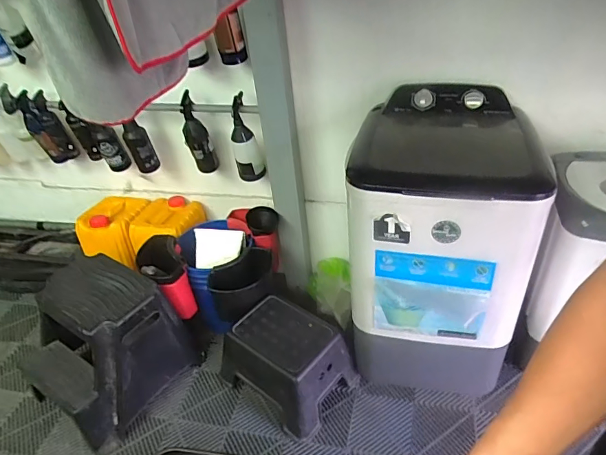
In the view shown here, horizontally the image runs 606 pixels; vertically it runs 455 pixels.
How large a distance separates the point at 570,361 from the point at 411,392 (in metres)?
1.110

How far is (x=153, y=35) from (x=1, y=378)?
1.537 meters

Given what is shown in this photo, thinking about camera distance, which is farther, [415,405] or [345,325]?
[345,325]

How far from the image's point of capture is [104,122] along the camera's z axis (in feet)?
2.354

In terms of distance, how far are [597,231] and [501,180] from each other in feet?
1.081

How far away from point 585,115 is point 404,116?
527 millimetres

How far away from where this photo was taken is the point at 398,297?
116.9 centimetres

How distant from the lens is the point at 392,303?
119.3 centimetres

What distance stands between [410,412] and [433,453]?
5.48 inches

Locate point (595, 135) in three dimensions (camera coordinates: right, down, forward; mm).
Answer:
(860, -271, 1219)

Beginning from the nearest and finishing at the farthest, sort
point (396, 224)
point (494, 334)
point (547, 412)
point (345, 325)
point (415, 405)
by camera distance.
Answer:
1. point (547, 412)
2. point (396, 224)
3. point (494, 334)
4. point (415, 405)
5. point (345, 325)

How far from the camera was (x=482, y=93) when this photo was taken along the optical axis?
1.185m

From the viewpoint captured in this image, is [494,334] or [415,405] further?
[415,405]

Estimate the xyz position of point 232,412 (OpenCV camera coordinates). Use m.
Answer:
(-0.228, 0.604, 1.438)

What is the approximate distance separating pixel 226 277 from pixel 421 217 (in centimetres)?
71.6

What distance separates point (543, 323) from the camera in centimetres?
125.7

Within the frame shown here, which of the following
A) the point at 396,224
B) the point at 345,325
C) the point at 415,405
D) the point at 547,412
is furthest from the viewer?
the point at 345,325

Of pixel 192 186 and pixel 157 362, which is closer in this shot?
pixel 157 362

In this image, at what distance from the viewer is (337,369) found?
4.539ft

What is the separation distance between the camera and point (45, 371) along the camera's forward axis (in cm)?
145.5

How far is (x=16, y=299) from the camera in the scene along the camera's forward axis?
6.424ft

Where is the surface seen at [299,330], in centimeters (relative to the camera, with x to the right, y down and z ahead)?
(-0.8, 32.8, 138.4)

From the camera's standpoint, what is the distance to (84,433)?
4.552 ft
